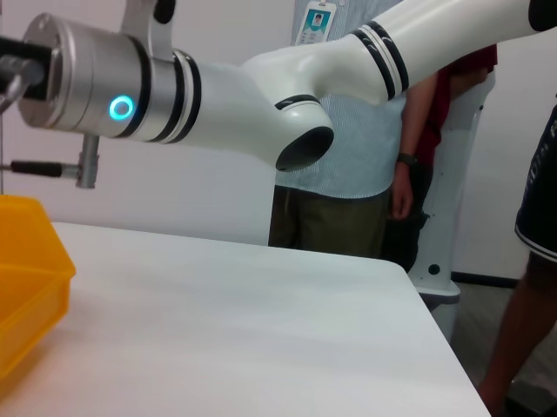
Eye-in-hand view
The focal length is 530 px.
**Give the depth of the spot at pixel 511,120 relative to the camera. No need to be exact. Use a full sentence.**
The spot at pixel 511,120 lies at roughly 2.8 m from the camera.

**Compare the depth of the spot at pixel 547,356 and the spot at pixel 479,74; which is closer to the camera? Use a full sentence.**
Of the spot at pixel 479,74 and the spot at pixel 547,356, the one nearer the lens is the spot at pixel 479,74.

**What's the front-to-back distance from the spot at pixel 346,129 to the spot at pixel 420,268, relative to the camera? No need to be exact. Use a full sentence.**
From the viewpoint, the spot at pixel 420,268 is farther than the spot at pixel 346,129 by approximately 0.9 m.

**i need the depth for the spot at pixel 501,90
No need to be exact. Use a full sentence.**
The camera depth at the spot at pixel 501,90 is 2.8 m.

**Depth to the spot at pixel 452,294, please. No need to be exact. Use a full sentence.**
The camera is separated from the spot at pixel 452,294 by 2.0 m.

